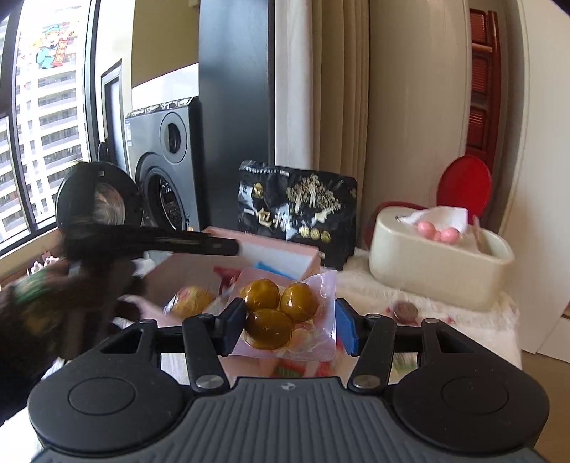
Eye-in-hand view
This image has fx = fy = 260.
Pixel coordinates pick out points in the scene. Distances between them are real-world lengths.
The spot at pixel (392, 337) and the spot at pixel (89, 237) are 22 cm apart.
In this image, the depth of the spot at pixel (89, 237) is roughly 17 cm.
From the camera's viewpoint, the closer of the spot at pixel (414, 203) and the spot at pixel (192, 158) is the spot at pixel (414, 203).
